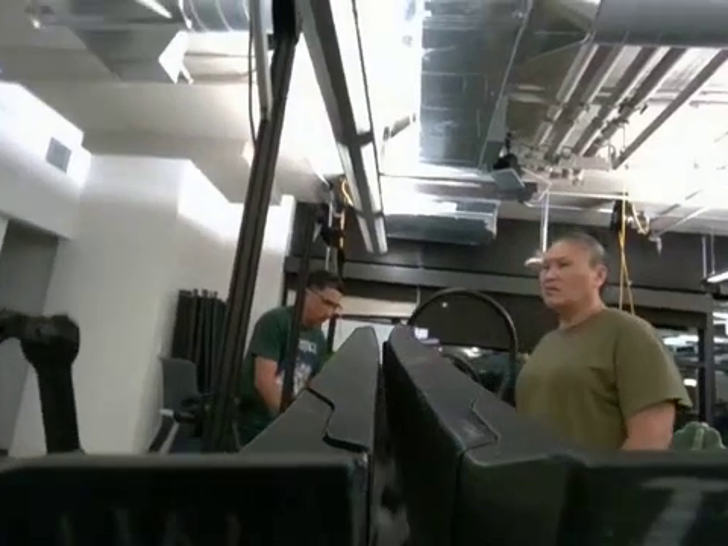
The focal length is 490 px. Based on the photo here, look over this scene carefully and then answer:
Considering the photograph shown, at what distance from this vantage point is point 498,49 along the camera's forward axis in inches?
110.37

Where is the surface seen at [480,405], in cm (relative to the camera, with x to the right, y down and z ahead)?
(1.6, 1.9, 7.0)

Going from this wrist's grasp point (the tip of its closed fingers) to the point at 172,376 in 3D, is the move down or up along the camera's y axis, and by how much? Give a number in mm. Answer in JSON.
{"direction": "down", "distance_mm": 839}

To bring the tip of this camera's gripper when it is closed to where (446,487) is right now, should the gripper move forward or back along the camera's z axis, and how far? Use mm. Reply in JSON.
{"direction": "back", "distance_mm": 44}

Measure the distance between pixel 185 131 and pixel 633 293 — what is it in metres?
4.58

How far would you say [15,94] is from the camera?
356.2cm

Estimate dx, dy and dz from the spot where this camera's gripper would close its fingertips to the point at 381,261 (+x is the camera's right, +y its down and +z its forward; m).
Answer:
(0.178, -0.144, 5.345)

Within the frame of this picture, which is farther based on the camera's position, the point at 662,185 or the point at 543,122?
the point at 662,185

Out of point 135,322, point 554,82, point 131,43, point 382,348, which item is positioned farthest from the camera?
point 135,322

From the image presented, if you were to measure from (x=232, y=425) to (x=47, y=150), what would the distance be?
4030 mm

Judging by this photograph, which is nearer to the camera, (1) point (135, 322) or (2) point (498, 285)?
(1) point (135, 322)

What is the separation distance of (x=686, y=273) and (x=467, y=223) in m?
2.25

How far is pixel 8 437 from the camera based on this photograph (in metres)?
3.94

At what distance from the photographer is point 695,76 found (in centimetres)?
309.0

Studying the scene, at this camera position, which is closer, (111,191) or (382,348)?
(382,348)

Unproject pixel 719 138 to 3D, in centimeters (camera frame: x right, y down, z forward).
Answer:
(258.7, -97.8, 366.1)

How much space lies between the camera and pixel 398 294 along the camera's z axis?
5.36 m

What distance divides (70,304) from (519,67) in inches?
153.48

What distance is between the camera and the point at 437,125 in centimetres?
362.3

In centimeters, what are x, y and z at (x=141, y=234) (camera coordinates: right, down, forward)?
(-192.4, -33.4, 416.1)

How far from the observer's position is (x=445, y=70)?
9.983 feet

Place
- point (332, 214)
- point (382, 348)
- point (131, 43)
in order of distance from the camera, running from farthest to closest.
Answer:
point (332, 214) → point (131, 43) → point (382, 348)

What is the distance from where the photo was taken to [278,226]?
4982mm

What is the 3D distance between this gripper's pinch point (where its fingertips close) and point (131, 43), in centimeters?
318.2

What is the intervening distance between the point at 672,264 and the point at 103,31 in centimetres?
537.5

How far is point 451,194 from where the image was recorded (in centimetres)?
466.4

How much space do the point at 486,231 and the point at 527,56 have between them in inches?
100.55
